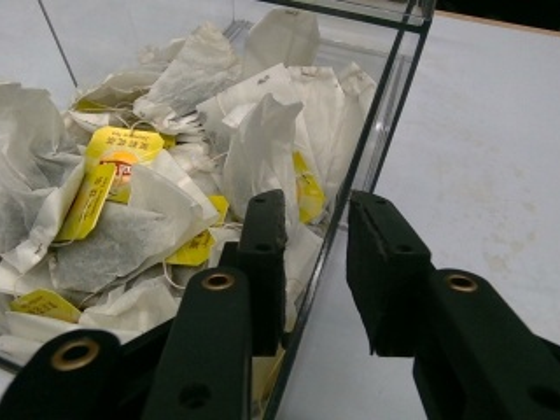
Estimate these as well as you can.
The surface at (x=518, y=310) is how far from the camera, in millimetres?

177 millimetres.

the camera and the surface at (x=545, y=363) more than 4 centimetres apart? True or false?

True.

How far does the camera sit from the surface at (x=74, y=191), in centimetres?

12.4 centimetres.

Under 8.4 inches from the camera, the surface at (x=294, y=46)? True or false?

True.

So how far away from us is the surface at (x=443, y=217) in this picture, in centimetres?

21.0 centimetres.

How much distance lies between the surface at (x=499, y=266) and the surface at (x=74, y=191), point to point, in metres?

0.194 metres.

